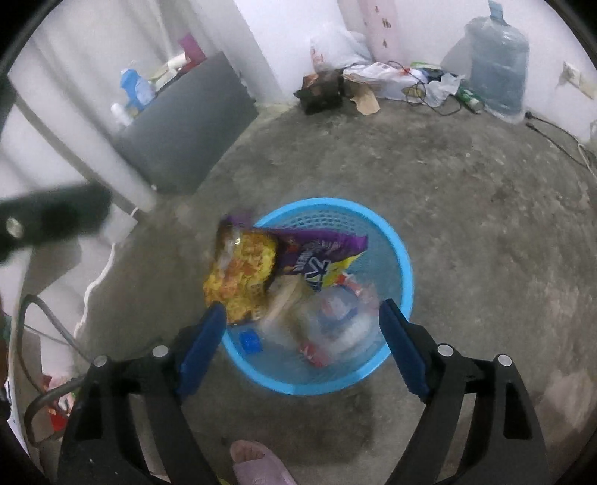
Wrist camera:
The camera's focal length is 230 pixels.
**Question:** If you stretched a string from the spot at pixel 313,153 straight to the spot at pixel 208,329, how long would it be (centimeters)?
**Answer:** 69.8 cm

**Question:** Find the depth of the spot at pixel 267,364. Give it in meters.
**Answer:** 0.244 m

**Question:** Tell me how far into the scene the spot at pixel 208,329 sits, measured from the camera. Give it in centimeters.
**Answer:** 8.2 cm

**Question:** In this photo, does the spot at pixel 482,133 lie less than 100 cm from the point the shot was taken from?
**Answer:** yes

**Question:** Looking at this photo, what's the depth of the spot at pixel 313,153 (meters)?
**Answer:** 0.694 m

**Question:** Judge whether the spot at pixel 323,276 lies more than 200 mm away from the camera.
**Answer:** yes

